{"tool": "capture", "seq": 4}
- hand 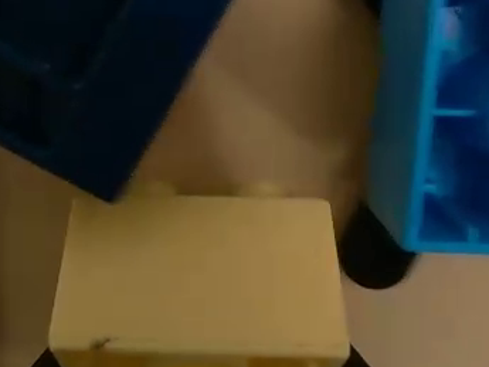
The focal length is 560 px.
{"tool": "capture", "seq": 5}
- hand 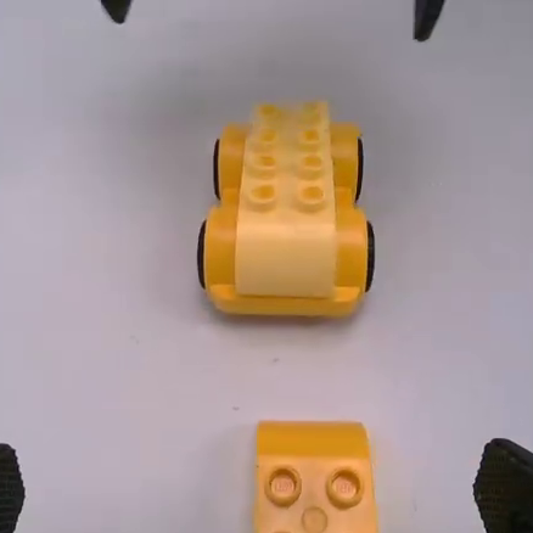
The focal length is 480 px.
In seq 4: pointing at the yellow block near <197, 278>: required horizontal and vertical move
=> Shift it 0.0 centimetres to the right and 2.8 centimetres up.
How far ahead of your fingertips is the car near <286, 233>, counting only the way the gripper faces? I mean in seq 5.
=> I'd say 7.3 centimetres.
